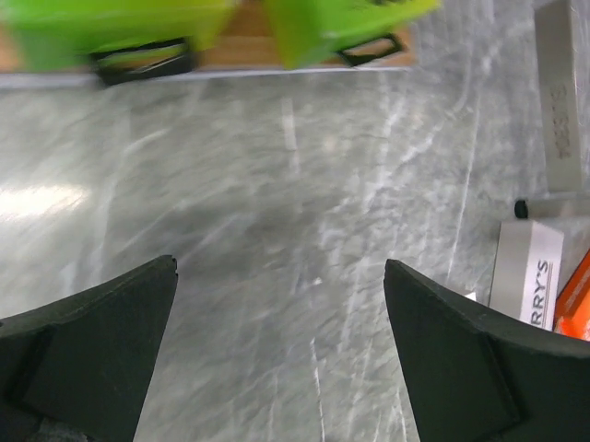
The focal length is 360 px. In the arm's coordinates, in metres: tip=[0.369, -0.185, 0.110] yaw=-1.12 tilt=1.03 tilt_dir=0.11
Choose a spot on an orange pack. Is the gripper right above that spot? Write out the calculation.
Orange pack: at (572, 308)
Spot straight below the gripper: (214, 257)
Error right in the image ≈ 0.402 m
Error up in the image ≈ -0.060 m
Image right, in the arm's axes = (cos(yaw), sin(yaw)) = (cos(-1.12), sin(-1.12)) = (0.436, -0.900)
Image up, in the arm's axes = (-sin(yaw), cos(yaw)) = (0.900, 0.436)
Move = error right · image right + error up · image up = 0.402 · (0.436, -0.900) + (-0.060) · (0.900, 0.436) = (0.121, -0.388) m
Target = tip + move = (0.369, -0.185) + (0.121, -0.388) = (0.490, -0.573) m
Distance to move = √(0.121² + (-0.388)²) = 0.406 m
Lined up (within 0.02 m)? 0.406 ≥ 0.02, so no
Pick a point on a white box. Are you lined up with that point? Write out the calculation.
White box: at (529, 246)
Spot straight below the gripper: (214, 257)
Error right in the image ≈ 0.293 m
Error up in the image ≈ 0.009 m
Image right, in the arm's axes = (cos(yaw), sin(yaw)) = (cos(-1.12), sin(-1.12)) = (0.436, -0.900)
Image up, in the arm's axes = (-sin(yaw), cos(yaw)) = (0.900, 0.436)
Move = error right · image right + error up · image up = 0.293 · (0.436, -0.900) + 0.009 · (0.900, 0.436) = (0.136, -0.260) m
Target = tip + move = (0.369, -0.185) + (0.136, -0.260) = (0.505, -0.445) m
Distance to move = √(0.136² + (-0.260)²) = 0.293 m
Lined up (within 0.02 m)? 0.293 ≥ 0.02, so no
